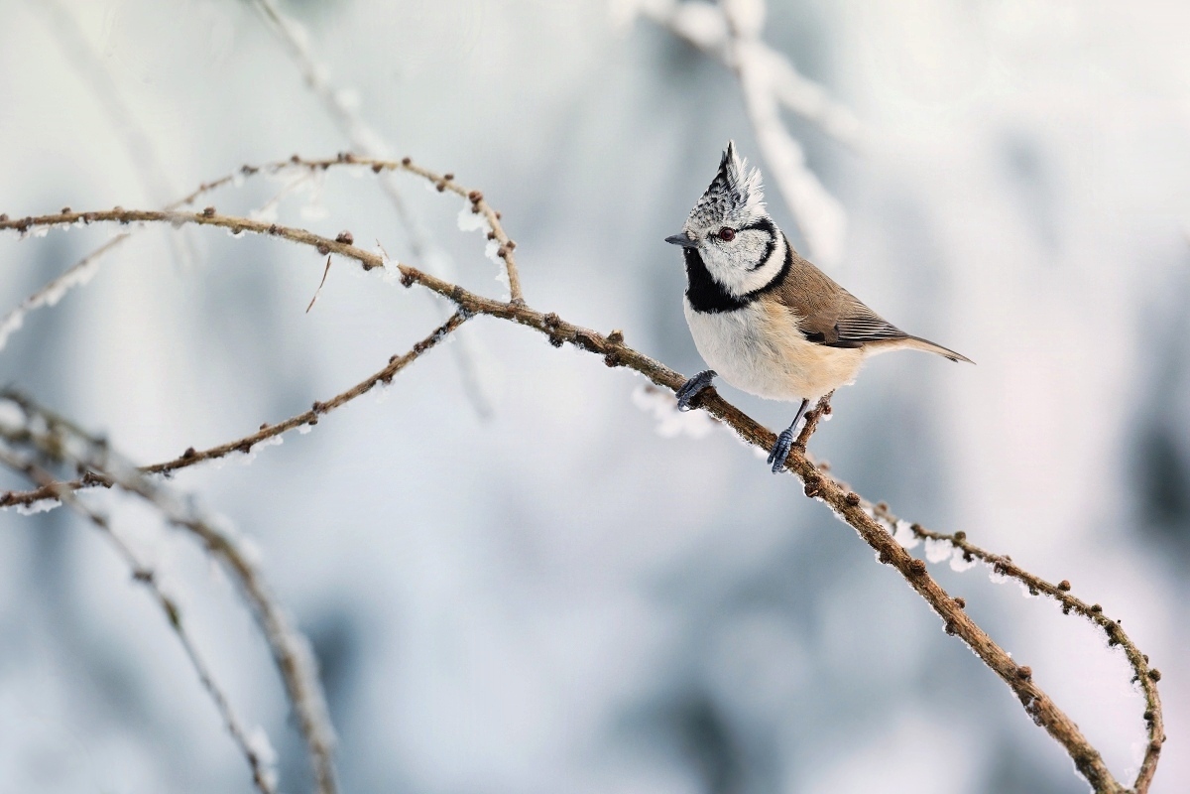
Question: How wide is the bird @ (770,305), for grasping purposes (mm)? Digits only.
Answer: 55

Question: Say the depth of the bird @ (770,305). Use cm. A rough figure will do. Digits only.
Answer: 36

